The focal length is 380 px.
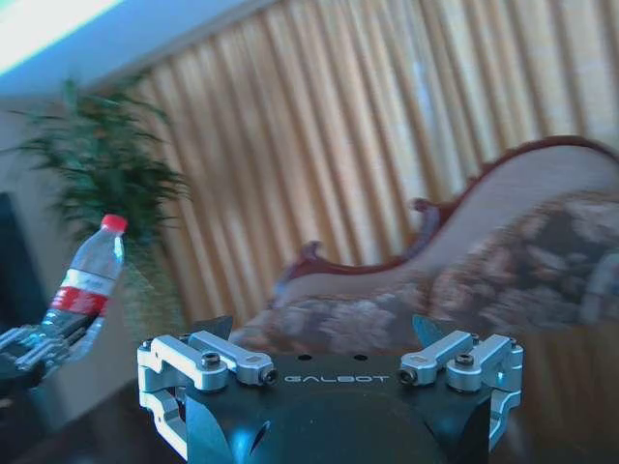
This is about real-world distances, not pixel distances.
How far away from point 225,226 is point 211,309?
0.66 metres

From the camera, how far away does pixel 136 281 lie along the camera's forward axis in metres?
2.14

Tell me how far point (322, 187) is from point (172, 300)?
3.767 ft

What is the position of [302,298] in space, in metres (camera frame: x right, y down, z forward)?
(-0.015, 0.299, 1.773)

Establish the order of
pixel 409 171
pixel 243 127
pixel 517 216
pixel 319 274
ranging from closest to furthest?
pixel 517 216 → pixel 319 274 → pixel 409 171 → pixel 243 127

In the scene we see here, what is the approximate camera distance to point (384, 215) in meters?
2.34

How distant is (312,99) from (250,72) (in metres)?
0.47

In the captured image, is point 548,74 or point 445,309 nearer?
point 445,309

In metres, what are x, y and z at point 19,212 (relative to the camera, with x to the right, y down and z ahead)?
(-1.670, -0.130, 2.190)

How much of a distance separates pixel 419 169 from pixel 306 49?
101.9 cm

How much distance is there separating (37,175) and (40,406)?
5.001ft

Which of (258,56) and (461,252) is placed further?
(258,56)

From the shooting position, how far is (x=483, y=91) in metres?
2.09

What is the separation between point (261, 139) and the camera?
2.53 m

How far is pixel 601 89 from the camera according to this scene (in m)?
1.90

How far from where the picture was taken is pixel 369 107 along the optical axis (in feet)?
7.41

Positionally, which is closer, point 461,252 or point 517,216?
point 517,216

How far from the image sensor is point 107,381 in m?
2.71

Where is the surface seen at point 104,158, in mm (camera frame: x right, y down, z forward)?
(-1082, -413, 2028)

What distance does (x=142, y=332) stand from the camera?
2149 millimetres

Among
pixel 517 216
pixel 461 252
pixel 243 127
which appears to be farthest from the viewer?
pixel 243 127

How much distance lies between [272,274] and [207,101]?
1.28 metres

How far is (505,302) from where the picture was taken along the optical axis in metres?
1.37
